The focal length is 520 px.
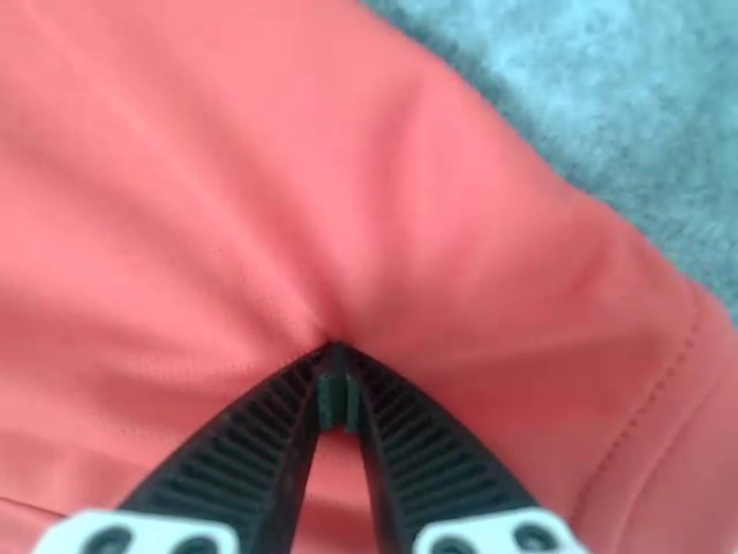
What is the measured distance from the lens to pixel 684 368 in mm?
111

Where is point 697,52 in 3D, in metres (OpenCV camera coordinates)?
(0.055, -0.039, 0.091)

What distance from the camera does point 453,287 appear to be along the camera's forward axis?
0.108 meters

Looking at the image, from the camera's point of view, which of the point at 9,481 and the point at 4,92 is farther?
the point at 9,481

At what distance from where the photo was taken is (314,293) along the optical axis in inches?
4.48

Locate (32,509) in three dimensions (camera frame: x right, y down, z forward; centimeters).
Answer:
(-9.2, 6.1, 13.7)

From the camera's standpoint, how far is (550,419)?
0.119 metres

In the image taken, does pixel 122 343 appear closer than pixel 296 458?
No

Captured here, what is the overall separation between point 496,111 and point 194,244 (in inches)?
2.63

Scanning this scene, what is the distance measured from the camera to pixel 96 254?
0.364ft

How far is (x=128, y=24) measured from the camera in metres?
0.093

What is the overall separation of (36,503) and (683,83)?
178 millimetres

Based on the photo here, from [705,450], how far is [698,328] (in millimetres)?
31

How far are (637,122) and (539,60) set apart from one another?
0.022 meters

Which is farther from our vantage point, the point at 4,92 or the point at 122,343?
the point at 122,343

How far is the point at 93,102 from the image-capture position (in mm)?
99

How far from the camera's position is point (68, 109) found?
0.100 m

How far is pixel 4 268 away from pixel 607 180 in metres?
0.125

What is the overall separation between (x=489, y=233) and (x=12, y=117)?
3.73 inches

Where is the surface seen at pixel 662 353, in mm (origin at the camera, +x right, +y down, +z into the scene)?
(59, 16, 110)

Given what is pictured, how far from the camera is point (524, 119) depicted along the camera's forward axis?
0.096m
